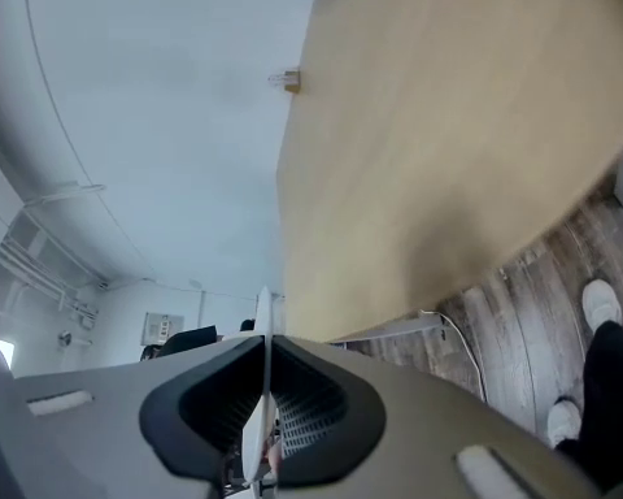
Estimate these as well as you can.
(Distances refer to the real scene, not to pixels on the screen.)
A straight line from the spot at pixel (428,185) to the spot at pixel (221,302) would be 3276 millimetres long.
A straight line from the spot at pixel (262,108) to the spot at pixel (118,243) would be 2236 millimetres long.
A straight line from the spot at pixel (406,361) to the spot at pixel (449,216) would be 1250 millimetres long.
